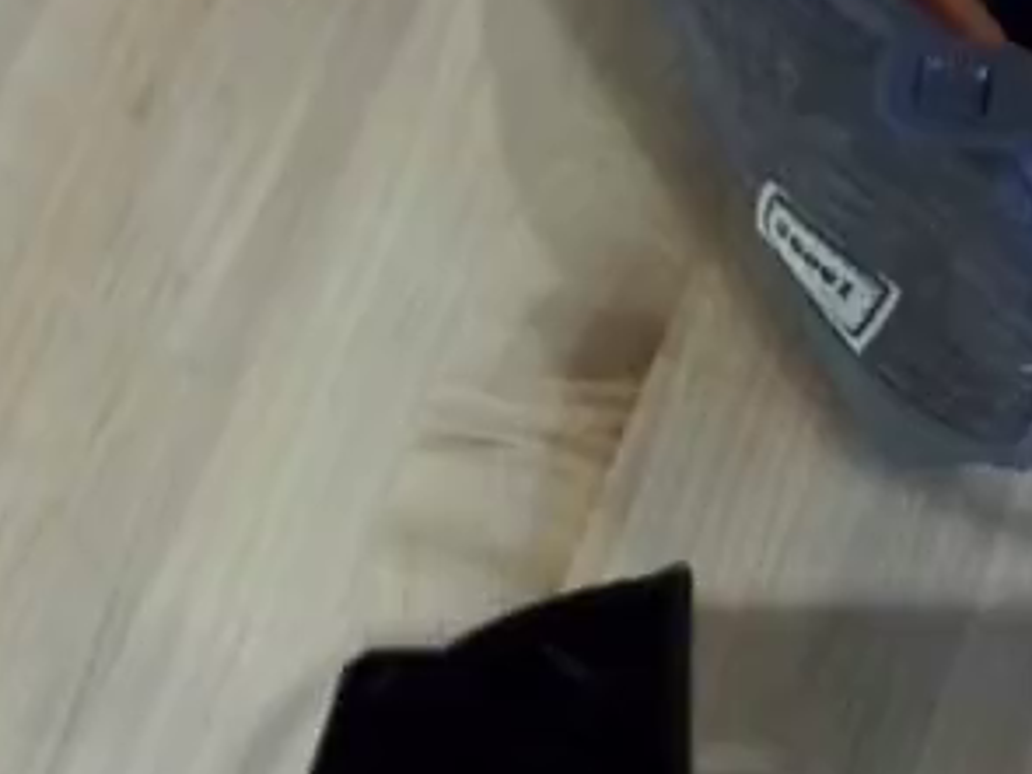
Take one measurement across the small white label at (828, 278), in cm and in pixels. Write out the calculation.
Real size ≈ 3.7 cm
Opposite edges: (756, 217), (884, 326)
Apparent size = √((884 − 756)² + (326 − 217)²) = 168 px
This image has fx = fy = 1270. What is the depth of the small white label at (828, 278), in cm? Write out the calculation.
Distance from the camera = focal length × real size ÷ apparent size = 1270 × 3.7 ÷ 168 = 28.0 cm
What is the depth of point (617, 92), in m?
0.319
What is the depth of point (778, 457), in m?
0.302
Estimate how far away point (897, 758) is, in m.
0.290
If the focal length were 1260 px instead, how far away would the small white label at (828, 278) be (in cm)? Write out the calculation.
Distance from the camera = focal length × real size ÷ apparent size = 1260 × 3.7 ÷ 168 = 27.8 cm
